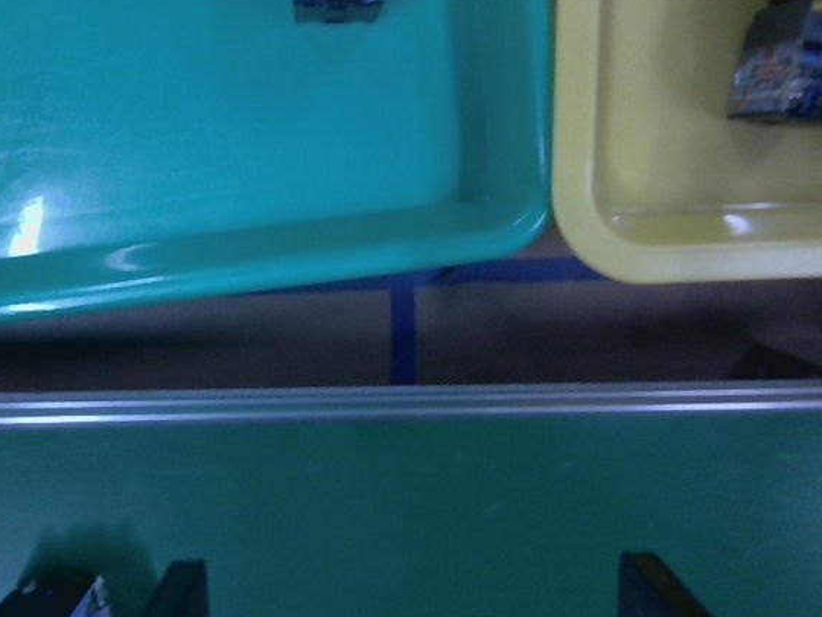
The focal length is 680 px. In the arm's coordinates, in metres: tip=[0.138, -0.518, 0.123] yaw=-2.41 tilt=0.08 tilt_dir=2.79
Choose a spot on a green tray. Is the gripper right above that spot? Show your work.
Green tray: at (108, 142)
Spot straight below the gripper: (389, 475)
Offset right in the image ≈ -0.098 m
Offset up in the image ≈ 0.111 m
Image right, in the arm's axes = (cos(yaw), sin(yaw)) = (cos(-2.41), sin(-2.41)) = (-0.744, -0.668)
Image up, in the arm's axes = (-sin(yaw), cos(yaw)) = (0.668, -0.744)
Move = offset right × image right + offset up × image up = -0.098 × (-0.744, -0.668) + 0.111 × (0.668, -0.744) = (0.147, -0.017) m
Goal = tip + move = (0.138, -0.518) + (0.147, -0.017) = (0.285, -0.535) m
Distance to move = √(0.147² + (-0.017)²) = 0.148 m
Lined up (within 0.02 m)? 0.148 ≥ 0.02, so no
